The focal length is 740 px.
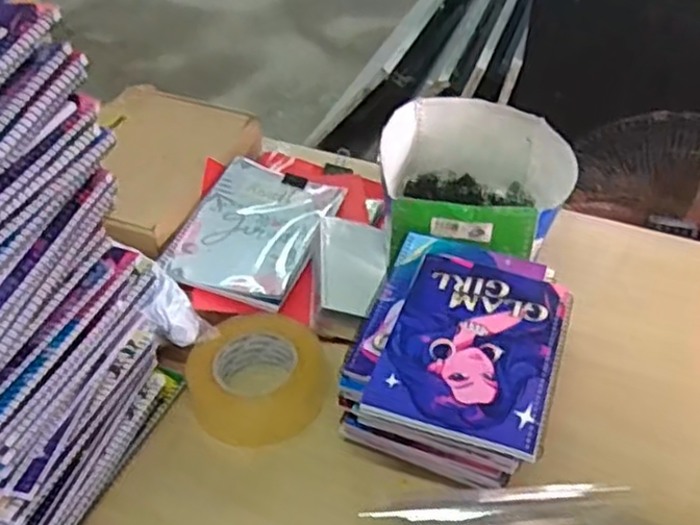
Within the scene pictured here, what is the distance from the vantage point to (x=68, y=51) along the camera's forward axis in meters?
0.520

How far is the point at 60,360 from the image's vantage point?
57.9cm

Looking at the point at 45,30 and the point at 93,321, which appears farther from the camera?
the point at 93,321

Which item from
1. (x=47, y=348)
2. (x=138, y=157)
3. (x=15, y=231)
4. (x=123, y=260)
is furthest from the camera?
(x=138, y=157)

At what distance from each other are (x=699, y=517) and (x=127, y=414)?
54.1 cm

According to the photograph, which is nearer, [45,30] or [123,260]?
[45,30]

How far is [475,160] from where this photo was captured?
3.362 feet

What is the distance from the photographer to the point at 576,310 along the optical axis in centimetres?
84.5

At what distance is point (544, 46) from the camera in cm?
235.0

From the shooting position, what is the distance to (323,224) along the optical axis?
882 millimetres

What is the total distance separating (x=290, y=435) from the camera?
2.440 ft

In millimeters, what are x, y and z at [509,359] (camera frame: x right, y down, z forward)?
(142, 87, 658)

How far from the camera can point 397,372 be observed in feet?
2.131

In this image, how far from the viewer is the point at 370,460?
72.6cm

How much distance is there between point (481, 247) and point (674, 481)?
296mm

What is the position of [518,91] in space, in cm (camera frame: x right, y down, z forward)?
(56.3, -57.3, 247.8)

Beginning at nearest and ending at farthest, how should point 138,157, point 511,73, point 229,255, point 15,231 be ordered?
point 15,231, point 229,255, point 138,157, point 511,73

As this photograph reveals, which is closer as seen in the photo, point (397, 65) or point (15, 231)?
point (15, 231)

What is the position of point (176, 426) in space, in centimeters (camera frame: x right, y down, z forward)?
(-17.1, 16.2, 73.0)

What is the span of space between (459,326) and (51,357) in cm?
35.3

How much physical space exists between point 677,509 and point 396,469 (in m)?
0.262

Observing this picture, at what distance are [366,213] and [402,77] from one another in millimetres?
1826

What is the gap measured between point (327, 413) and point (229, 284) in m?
0.206
